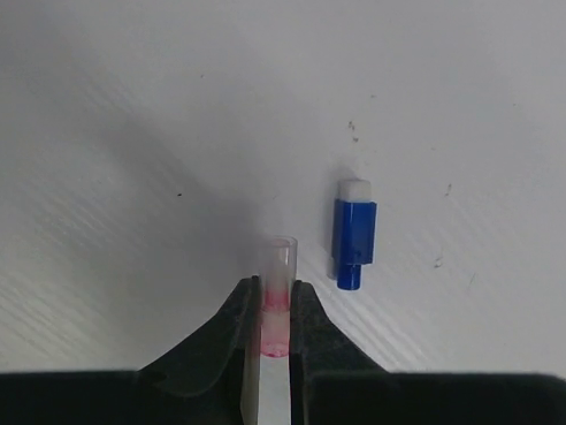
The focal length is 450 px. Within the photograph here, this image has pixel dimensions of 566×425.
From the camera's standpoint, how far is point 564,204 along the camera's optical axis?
0.19 m

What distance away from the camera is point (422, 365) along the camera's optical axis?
0.19 meters

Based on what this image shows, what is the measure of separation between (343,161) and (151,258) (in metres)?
0.08

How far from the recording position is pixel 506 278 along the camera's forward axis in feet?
0.63

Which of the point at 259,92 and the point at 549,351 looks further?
the point at 549,351

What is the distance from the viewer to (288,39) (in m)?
0.16

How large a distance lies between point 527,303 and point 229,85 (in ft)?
0.52

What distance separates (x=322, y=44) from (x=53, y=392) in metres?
0.15

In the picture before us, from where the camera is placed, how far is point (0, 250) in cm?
14.7

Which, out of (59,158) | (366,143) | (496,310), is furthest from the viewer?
(496,310)

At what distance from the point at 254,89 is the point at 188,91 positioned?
23mm

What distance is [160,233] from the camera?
15.7cm

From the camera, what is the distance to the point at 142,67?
0.15 meters

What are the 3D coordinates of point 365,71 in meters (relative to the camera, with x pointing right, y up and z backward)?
(0.030, 0.051, -0.166)

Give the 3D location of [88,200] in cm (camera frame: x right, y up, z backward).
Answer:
(-6.5, 0.4, -15.1)

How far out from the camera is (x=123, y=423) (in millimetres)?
34

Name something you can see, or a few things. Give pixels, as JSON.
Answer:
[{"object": "clear cap", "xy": [277, 303]}]

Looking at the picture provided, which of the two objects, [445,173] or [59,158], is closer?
[59,158]
